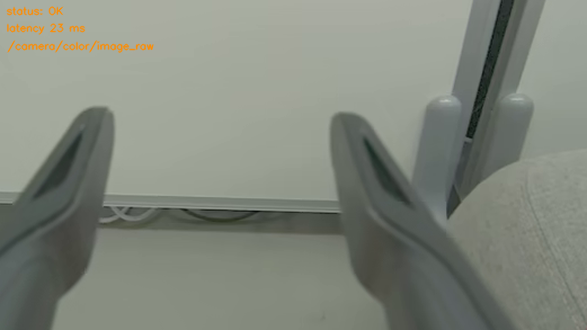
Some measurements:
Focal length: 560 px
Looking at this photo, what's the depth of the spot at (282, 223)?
About 82.5 cm.

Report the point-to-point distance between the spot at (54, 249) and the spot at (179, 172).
About 63.7 cm.

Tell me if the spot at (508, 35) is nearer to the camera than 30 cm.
Nope.

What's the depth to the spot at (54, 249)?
About 7.8 cm.

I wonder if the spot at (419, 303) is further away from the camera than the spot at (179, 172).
Nope.

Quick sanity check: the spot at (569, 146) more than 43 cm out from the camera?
Yep.

